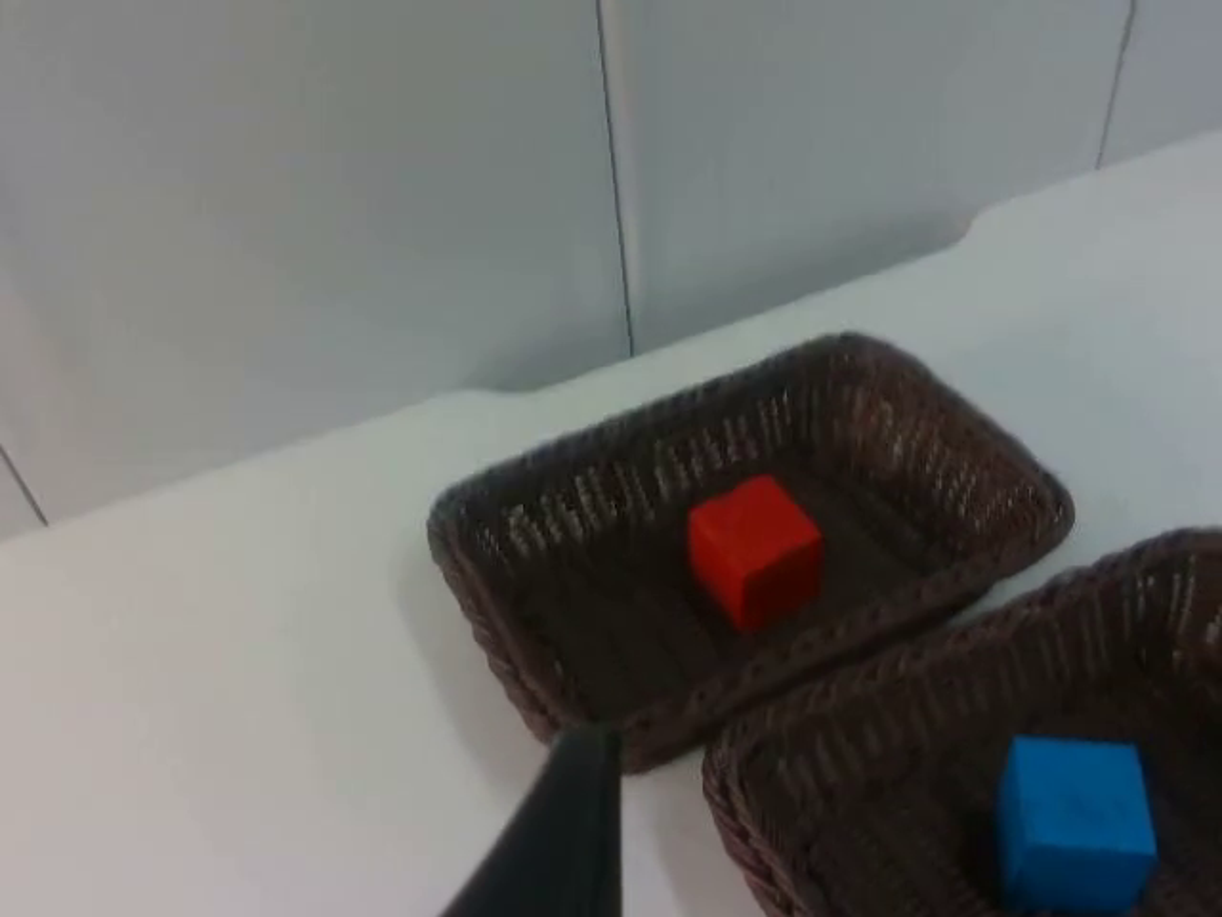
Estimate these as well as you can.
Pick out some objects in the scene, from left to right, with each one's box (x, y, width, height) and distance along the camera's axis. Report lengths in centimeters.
brown wicker basket: [428, 334, 645, 436], 64.8 cm
red cube: [687, 476, 136, 156], 57.4 cm
brown wicker basket: [705, 529, 517, 388], 53.4 cm
blue cube: [997, 736, 160, 177], 46.0 cm

